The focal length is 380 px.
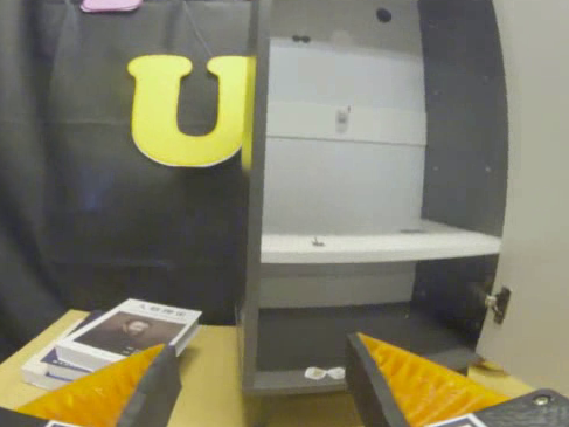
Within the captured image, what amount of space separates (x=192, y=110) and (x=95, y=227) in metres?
0.42

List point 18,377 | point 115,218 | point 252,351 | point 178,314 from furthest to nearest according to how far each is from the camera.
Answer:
1. point 115,218
2. point 178,314
3. point 18,377
4. point 252,351

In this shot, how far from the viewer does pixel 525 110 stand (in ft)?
1.39

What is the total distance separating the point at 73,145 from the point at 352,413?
0.92 metres

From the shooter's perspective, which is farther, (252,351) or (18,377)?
(18,377)

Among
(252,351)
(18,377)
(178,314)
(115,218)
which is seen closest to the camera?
(252,351)

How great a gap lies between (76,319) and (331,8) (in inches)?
41.91

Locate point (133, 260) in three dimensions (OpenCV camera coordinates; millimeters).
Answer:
(-380, 144, 893)

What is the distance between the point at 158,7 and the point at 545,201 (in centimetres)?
102.8

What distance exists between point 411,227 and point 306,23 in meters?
0.52

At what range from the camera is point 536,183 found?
41.6 cm

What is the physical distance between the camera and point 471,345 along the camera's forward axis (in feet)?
1.77

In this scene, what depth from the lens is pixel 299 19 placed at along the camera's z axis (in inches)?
27.13

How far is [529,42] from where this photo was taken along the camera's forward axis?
38.2cm

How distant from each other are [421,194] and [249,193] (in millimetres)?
496

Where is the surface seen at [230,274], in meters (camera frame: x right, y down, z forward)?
(-0.133, 0.177, 0.928)

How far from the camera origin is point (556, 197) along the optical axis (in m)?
0.38

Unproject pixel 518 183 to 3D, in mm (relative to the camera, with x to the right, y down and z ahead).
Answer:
(331, -36, 453)

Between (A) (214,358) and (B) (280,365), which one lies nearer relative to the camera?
(B) (280,365)

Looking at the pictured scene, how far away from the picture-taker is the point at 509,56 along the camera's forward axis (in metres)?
0.43

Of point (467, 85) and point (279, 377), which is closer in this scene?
point (279, 377)

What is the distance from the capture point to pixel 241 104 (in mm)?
869

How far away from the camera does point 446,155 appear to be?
676 mm
